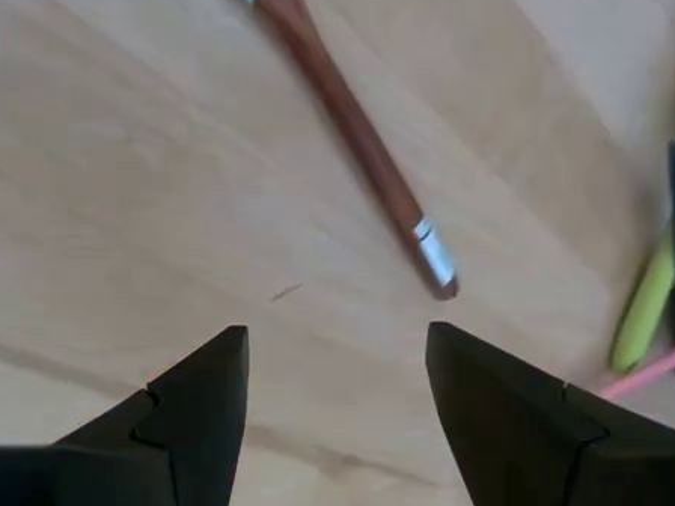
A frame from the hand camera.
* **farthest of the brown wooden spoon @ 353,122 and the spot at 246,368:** The brown wooden spoon @ 353,122.
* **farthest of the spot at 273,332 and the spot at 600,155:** The spot at 600,155.
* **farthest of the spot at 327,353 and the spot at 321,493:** The spot at 321,493.
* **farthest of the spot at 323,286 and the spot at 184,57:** The spot at 323,286.
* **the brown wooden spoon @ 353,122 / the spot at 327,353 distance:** 93 millimetres.
